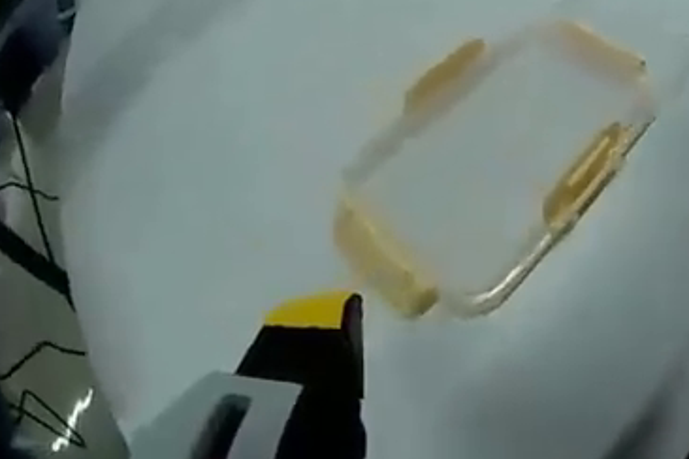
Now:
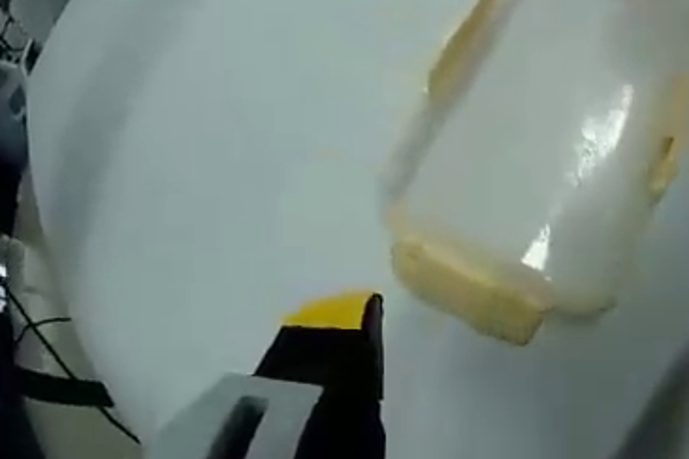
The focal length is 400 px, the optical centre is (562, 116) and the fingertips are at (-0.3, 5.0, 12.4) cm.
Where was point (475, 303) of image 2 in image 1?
[385, 274]
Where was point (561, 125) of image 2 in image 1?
[503, 162]
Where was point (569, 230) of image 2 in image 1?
[482, 240]
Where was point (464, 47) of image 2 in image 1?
[440, 85]
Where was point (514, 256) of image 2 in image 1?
[428, 250]
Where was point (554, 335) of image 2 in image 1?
[439, 318]
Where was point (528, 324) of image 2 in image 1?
[416, 300]
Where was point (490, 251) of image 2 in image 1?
[412, 239]
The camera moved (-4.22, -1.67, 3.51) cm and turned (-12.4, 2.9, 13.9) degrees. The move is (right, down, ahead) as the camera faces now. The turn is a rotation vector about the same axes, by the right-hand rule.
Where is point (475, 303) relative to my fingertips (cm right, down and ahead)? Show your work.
In image 1: (385, 274)
Lens distortion: too large to triangulate
Depth: about 14.5 cm
Right of the camera: about -3.5 cm
Down from the camera: about 7.5 cm
From the fingertips = (right, down, depth) - fingertips = (-3.5, 7.5, 14.5) - (-0.3, 5.0, 12.4) = (-3.2, 2.5, 2.1) cm
Between the fingers? no
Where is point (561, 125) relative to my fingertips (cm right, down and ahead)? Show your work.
In image 1: (503, 162)
Lens distortion: small
Corrected for the turn = (503, 162) rotated by (12.4, -2.9, -13.9) degrees = (485, 91)
Parallax in x = 485 - 561 = -76 px
Pixels from centre = 485 - 562 = -77 px
Depth = (focal length * move right - pixels from centre * move ahead) / parallax = (400 * (-4.22) - (-77) * 3.51) / (-76) = (-1688 - (-270.27)) / (-76) = -1417.73 / (-76) = 18.7 cm
Right of the camera = (x - centre x) * depth / focal length = (561 - 562) * 18.7 / 400 = 0.0 cm
Down from the camera = (y - centre y) * depth / focal length = (125 - 116) * 18.7 / 400 = 0.4 cm
From the fingertips = (right, down, depth) - fingertips = (0.0, 0.4, 18.7) - (-0.3, 5.0, 12.4) = (0.3, -4.6, 6.3) cm
Between the fingers? no
